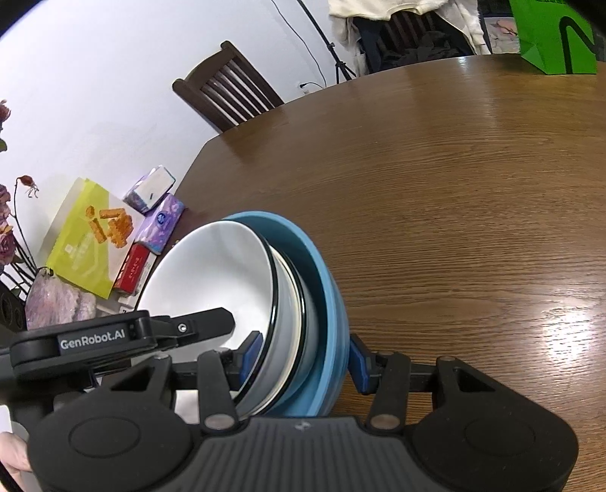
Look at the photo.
<question>How much distance separates the camera from the snack box at pixel (91, 242)?</question>
<answer>490 mm</answer>
<question>what depth is the spot at pixel (302, 153) at</question>
<answer>483 mm</answer>
<question>What's the length of the vector from the snack box at pixel (91, 242) to the spot at pixel (501, 440)?</question>
<answer>689 mm</answer>
<question>Which is nearer in depth, the spot at pixel (426, 99) or the wooden chair at pixel (231, 95)?</question>
<answer>the spot at pixel (426, 99)</answer>
<question>How much farther than the spot at pixel (370, 109) is the spot at pixel (231, 144) from the camera?</question>
<answer>234 mm</answer>
<question>How far from the red box at pixel (131, 274) is the wooden chair at pixel (231, 95)?</question>
<answer>794 mm</answer>
